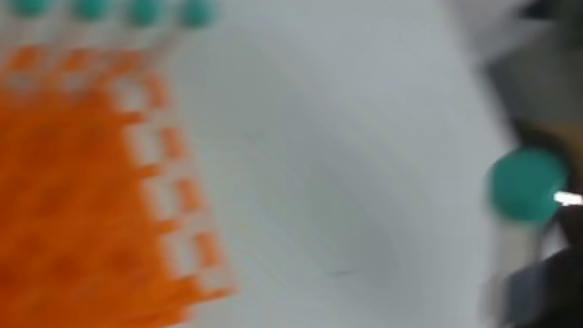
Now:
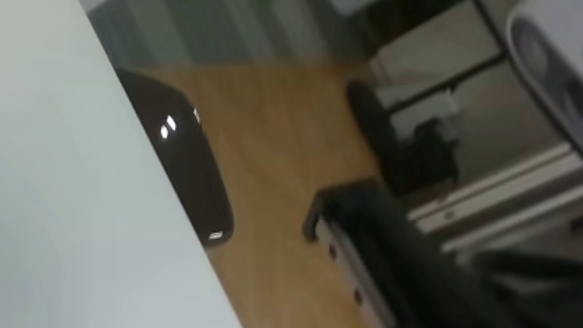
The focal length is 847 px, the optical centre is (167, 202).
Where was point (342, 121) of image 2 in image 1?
out of view
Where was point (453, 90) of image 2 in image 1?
out of view
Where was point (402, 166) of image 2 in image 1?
out of view
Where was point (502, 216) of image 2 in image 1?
out of view
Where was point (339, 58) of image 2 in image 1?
out of view
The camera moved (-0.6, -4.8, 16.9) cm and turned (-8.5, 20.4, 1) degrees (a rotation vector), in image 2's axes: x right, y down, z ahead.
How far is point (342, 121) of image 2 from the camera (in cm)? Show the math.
Match in image 1: out of view, so can't triangulate
Depth by eye ≈ 322.8 cm
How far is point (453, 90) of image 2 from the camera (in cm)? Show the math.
Match in image 1: out of view, so can't triangulate
Depth by eye ≈ 374.1 cm
